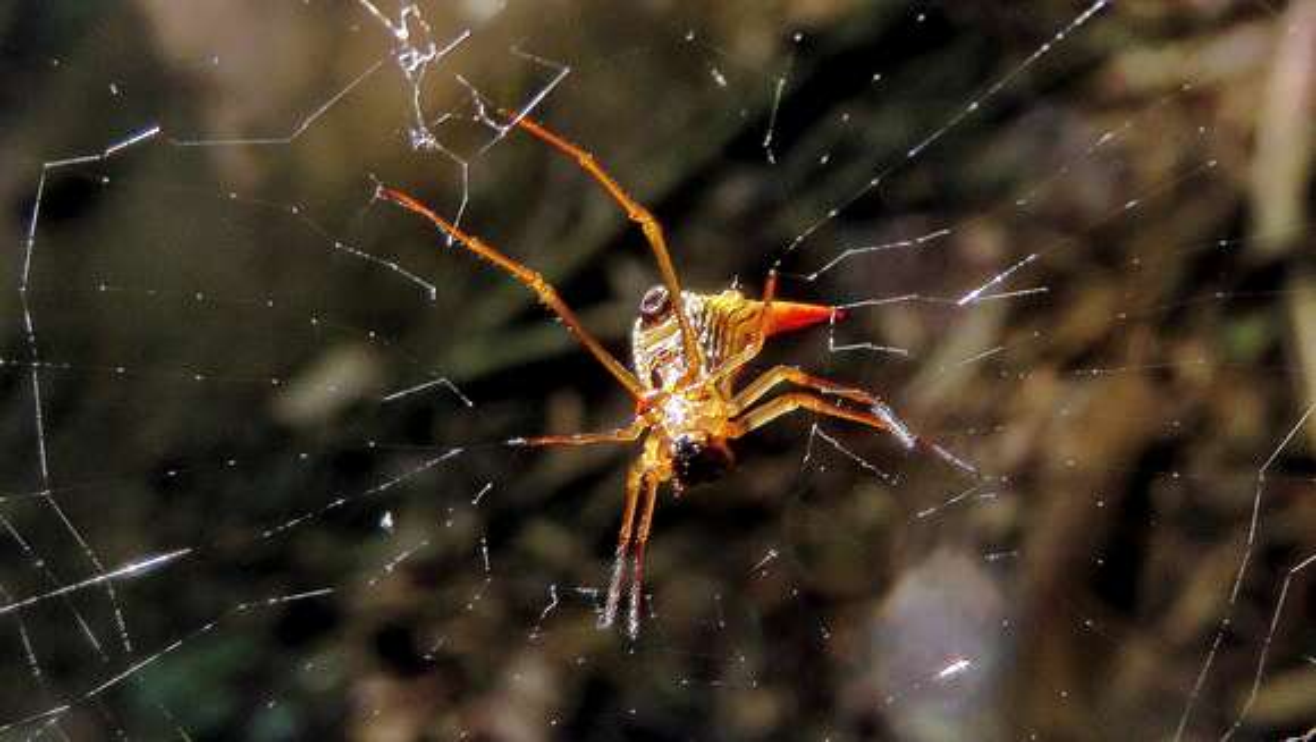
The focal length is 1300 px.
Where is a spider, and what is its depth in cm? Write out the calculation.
Position in the image: (681, 375)
Edge pixels: (377, 189), (972, 470)
Size in the image = √((972 − 377)² + (470 − 189)²) = 658 px
True size ≈ 2.2 cm
Distance from the camera = focal length × true size ÷ size in the image = 1300 × 2.2 ÷ 658 = 4.3 cm
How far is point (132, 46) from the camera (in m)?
0.06
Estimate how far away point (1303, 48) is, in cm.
5.7
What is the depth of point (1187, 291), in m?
0.06
